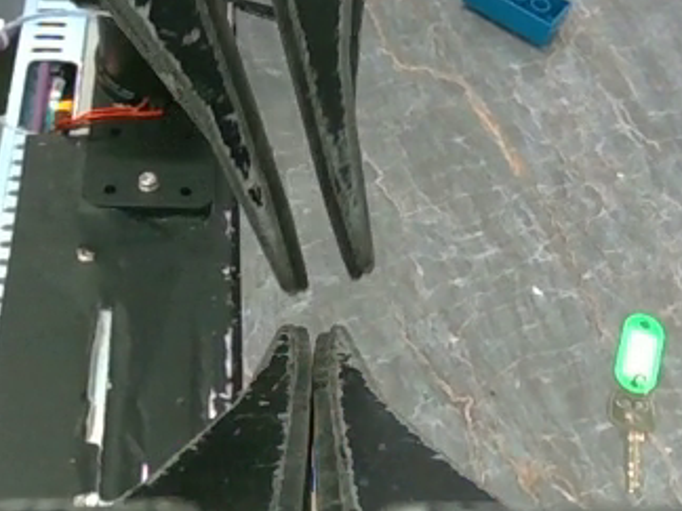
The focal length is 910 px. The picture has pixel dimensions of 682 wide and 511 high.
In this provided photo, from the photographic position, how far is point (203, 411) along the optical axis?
433 mm

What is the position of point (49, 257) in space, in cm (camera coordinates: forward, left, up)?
(46.1, 14.9, -0.1)

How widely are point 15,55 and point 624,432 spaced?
15.78 inches

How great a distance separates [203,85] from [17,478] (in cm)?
31.6

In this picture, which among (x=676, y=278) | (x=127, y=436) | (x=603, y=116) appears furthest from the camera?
(x=603, y=116)

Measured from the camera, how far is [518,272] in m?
0.50

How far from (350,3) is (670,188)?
459 mm

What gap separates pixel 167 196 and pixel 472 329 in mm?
176

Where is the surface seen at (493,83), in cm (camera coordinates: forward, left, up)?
(57.7, -9.7, 11.0)

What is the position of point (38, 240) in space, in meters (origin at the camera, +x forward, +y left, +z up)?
(0.466, 0.156, 0.008)

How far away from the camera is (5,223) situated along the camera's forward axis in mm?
470

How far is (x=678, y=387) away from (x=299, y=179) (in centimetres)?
23.3

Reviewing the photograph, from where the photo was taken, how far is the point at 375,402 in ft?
0.35

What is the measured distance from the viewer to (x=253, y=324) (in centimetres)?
46.2

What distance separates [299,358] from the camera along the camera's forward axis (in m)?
0.13

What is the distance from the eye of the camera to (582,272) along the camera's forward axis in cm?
50.9

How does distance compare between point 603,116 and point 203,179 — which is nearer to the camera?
point 203,179

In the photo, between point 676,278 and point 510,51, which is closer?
point 676,278

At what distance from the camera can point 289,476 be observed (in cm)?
8.6

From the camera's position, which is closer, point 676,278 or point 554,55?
point 676,278

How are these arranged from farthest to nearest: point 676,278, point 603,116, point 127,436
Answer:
point 603,116 → point 676,278 → point 127,436

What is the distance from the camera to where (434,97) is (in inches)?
22.21

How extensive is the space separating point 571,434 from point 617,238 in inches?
5.08
